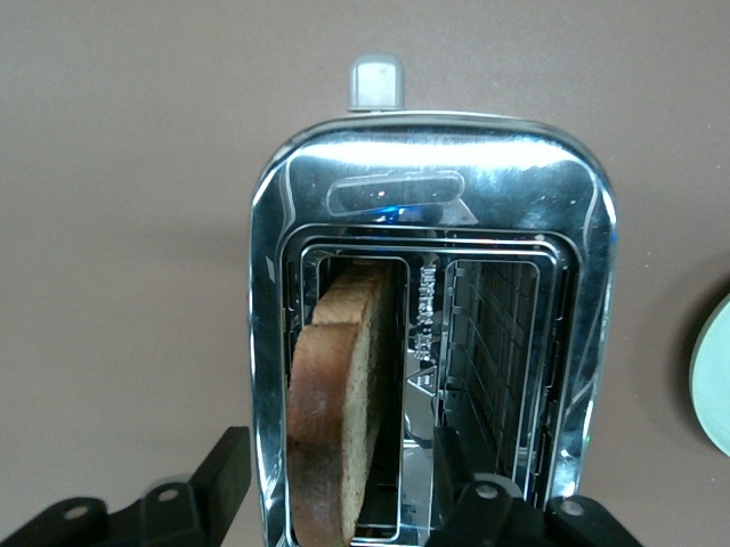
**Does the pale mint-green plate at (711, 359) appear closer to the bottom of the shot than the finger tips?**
No

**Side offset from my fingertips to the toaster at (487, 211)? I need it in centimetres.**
Right 5.5 centimetres

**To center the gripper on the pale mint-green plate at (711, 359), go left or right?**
Right

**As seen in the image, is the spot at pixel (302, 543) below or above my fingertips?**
Below

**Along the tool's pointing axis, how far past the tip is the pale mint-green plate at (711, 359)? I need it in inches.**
Roughly 7.6 inches

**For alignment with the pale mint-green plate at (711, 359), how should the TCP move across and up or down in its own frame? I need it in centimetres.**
Right 29.1 centimetres and down 2.1 centimetres

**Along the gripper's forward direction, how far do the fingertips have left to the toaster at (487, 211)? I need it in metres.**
Roughly 0.011 metres

